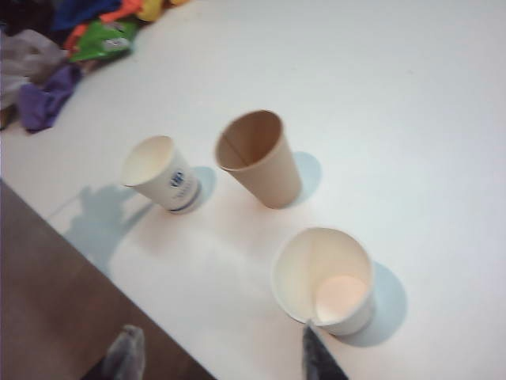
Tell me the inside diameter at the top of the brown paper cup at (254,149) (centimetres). 6.8 cm
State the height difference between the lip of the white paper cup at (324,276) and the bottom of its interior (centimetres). 8.4 cm
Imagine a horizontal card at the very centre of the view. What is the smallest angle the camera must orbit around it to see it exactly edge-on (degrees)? 47 deg
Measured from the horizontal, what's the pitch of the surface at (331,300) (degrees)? 1 deg
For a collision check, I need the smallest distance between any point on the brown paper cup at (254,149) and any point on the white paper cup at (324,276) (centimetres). 7.9 cm
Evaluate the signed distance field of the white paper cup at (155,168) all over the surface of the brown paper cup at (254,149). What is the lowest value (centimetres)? 6.0 cm
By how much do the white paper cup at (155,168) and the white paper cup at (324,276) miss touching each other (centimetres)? 17.7 cm
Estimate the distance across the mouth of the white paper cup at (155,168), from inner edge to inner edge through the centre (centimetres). 6.5 cm
